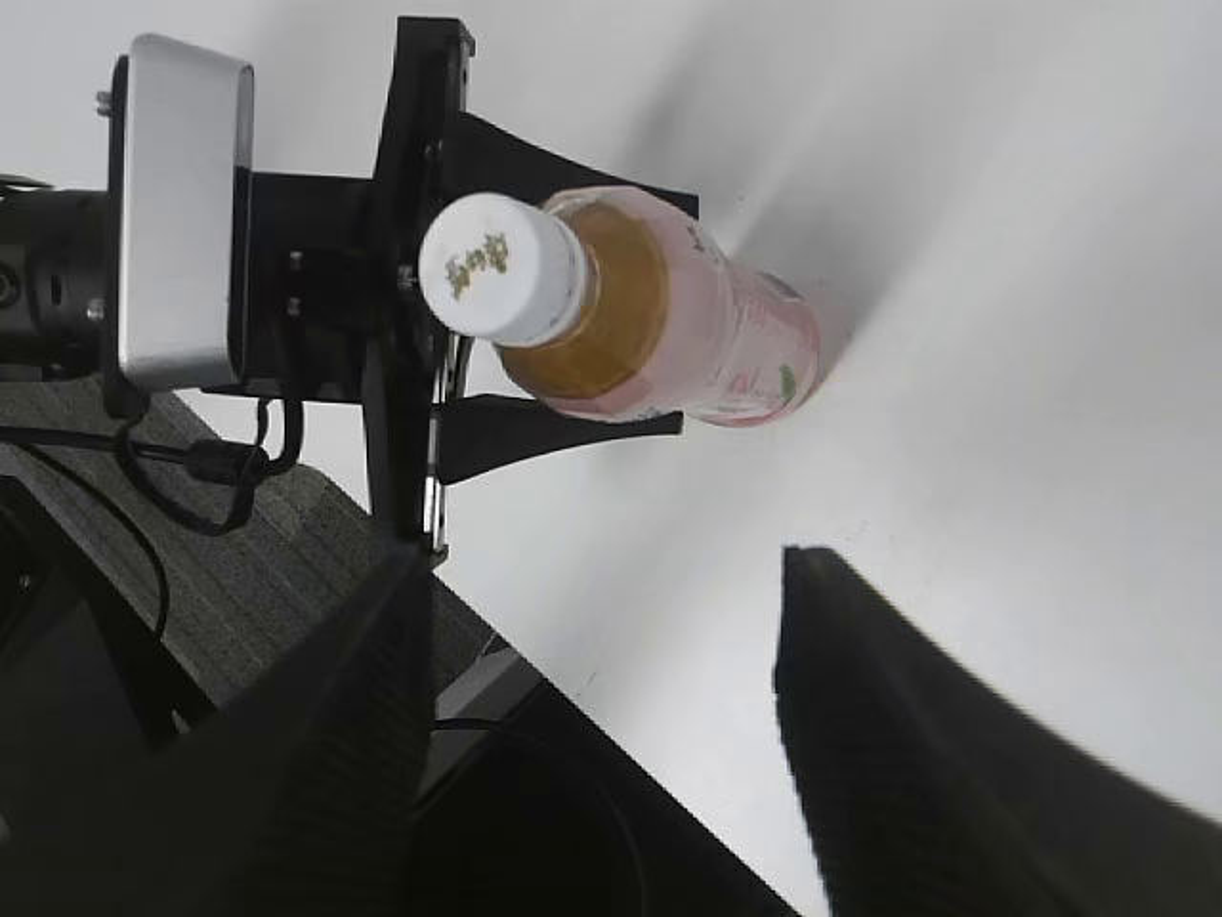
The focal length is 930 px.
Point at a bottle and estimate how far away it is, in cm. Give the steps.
Location: (617, 314)
Edge pixels: (614, 421), (622, 188)
Size in the image = √((622 - 614)² + (421 - 188)²) = 233 px
Physical size ≈ 6.4 cm
Depth = focal length × physical size / size in the image = 930 × 6.4 / 233 = 25.5 cm
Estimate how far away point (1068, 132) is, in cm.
34.3
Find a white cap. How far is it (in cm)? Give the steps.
Location: (503, 266)
Edge pixels: (420, 249), (583, 290)
Size in the image = √((583 - 420)² + (290 - 249)²) = 168 px
Physical size ≈ 3.9 cm
Depth = focal length × physical size / size in the image = 930 × 3.9 / 168 = 21.6 cm
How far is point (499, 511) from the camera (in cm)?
44.0
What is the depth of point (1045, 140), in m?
0.346
